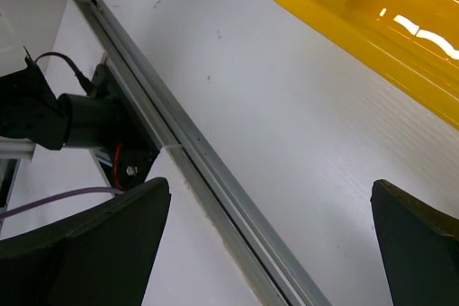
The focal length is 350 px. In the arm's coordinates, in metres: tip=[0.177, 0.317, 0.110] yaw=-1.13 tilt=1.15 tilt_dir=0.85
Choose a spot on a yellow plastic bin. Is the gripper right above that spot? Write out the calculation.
Yellow plastic bin: pixel (451, 11)
Spot straight below the gripper: (373, 186)
Gap right in the picture ≈ 0.052 m
Gap up in the picture ≈ 0.095 m
Picture right, in the arm's axes = (cos(yaw), sin(yaw)) = (cos(-1.13), sin(-1.13)) = (0.427, -0.904)
Picture up, in the arm's axes = (-sin(yaw), cos(yaw)) = (0.904, 0.427)
Move = gap right × picture right + gap up × picture up = 0.052 × (0.427, -0.904) + 0.095 × (0.904, 0.427) = (0.108, -0.006) m
Goal = tip + move = (0.177, 0.317) + (0.108, -0.006) = (0.285, 0.311) m
Length of the move = √(0.108² + (-0.006)²) = 0.108 m
Lined up (within 0.02 m)? 0.108 ≥ 0.02, so no
